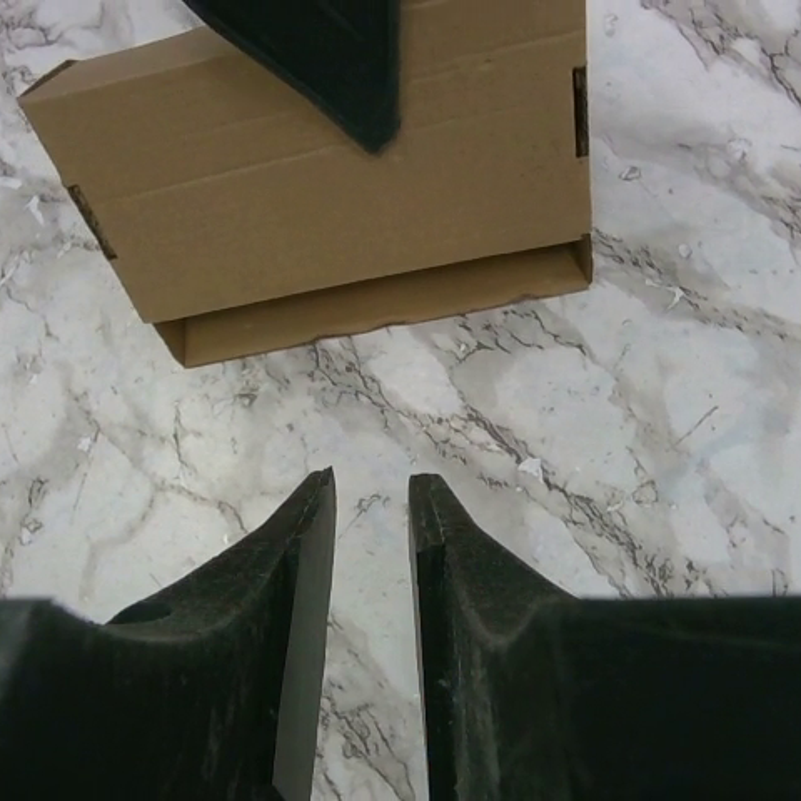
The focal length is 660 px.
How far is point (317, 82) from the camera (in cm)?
19.4
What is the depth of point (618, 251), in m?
0.271
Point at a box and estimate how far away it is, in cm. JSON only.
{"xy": [249, 226], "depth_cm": 23.7}
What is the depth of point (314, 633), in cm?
10.9
